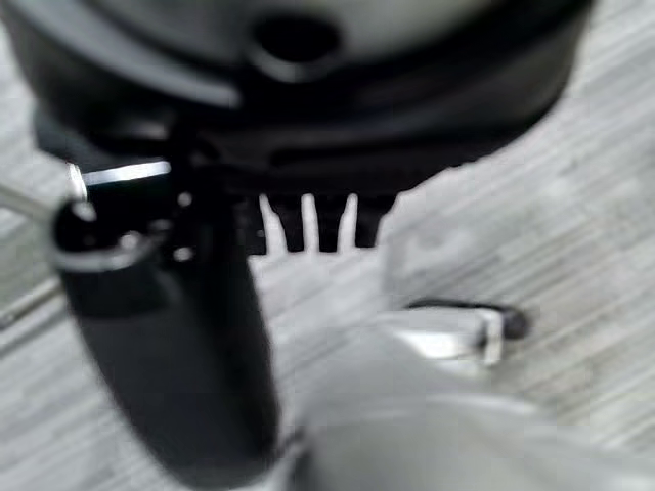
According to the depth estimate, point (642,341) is 19.7 inches from the camera.
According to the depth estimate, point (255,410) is 2.8 inches from the camera.
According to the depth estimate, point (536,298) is 21.4 inches from the camera.
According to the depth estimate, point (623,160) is 21.2 inches from the camera.
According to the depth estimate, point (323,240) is 6.3 inches from the camera.
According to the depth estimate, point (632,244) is 20.5 inches from the camera.
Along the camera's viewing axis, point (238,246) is 2.6 inches out.
